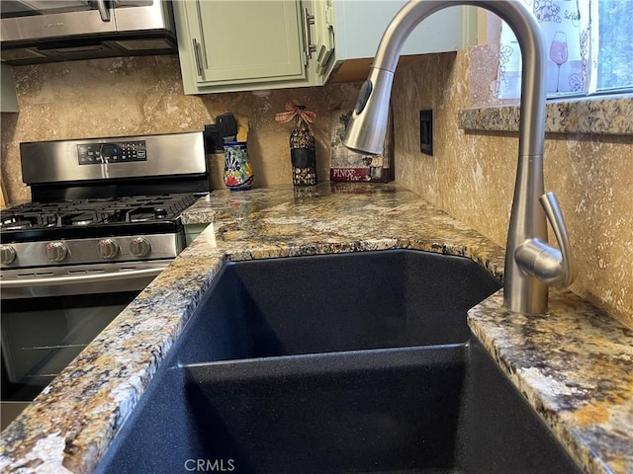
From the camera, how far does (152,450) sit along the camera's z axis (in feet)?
1.73

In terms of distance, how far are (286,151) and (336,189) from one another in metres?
0.44

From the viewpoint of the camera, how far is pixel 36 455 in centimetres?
40

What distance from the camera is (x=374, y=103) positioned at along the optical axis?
54cm

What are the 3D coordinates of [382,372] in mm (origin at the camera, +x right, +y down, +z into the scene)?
(87, 181, 649)

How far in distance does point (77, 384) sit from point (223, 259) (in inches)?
20.2

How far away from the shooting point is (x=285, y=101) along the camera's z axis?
7.28ft

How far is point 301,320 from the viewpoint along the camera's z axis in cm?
106

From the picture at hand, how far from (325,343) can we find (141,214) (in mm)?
961

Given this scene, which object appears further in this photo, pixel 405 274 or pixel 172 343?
pixel 405 274

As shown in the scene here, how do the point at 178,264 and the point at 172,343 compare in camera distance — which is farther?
the point at 178,264

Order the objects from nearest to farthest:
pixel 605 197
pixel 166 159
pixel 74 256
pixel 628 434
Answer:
pixel 628 434 → pixel 605 197 → pixel 74 256 → pixel 166 159

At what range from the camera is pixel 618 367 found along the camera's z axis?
1.55ft

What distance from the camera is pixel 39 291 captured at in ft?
5.24

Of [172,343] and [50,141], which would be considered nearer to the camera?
[172,343]

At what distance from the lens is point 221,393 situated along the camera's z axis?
646 millimetres

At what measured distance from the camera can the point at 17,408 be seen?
5.41ft

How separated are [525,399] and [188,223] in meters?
1.30

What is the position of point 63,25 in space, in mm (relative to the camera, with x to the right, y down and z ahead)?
(-894, -750, 1729)

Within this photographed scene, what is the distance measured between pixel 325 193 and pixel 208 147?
26.2 inches

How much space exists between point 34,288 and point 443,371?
1.44m

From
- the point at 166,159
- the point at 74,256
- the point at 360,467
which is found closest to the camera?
the point at 360,467

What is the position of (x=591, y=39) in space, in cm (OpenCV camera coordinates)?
(47, -34, 83)
